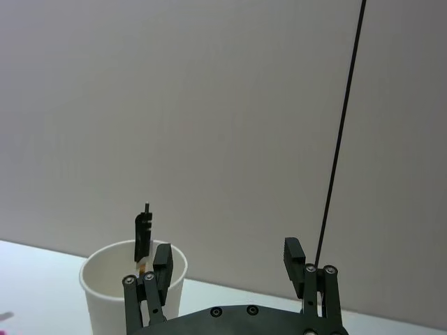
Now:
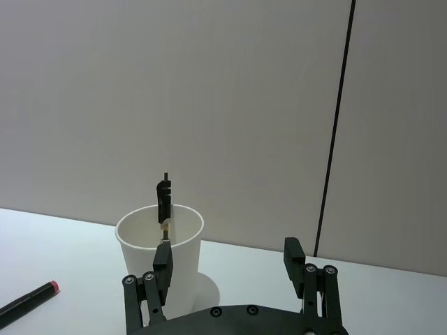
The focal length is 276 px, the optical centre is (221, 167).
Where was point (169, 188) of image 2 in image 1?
[150, 221]
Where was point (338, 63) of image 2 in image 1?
[340, 95]
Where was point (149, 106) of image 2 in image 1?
[135, 128]
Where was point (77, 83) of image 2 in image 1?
[57, 99]
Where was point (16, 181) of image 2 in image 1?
out of view
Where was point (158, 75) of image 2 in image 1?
[146, 96]
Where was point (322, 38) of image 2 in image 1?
[324, 69]
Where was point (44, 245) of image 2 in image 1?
out of view
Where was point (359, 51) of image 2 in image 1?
[362, 85]
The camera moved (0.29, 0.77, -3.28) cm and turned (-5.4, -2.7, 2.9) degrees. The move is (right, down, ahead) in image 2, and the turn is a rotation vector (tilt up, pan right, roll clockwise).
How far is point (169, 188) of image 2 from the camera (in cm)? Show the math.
In image 1: (150, 221)
Lens distortion: small
Without the rotation = (150, 221) rotated by (5.4, 2.7, -2.9) degrees = (167, 197)
Parallax in y = 197 - 188 = 9 px, too small to triangulate
Depth ~ 31.1 cm
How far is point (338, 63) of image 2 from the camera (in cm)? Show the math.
In image 1: (340, 95)
Lens distortion: small
Without the rotation = (340, 95) rotated by (5.4, 2.7, -2.9) degrees = (355, 58)
Parallax in x = 355 - 338 = 17 px
Pixels from centre = 355 - 221 = 134 px
Depth = (focal length * move right - pixels from centre * move ahead) / parallax = (276 * 0.29 - 134 * (-3.28)) / 17 = (80.04 - (-439.52)) / 17 = 519.56 / 17 = 30.6 cm
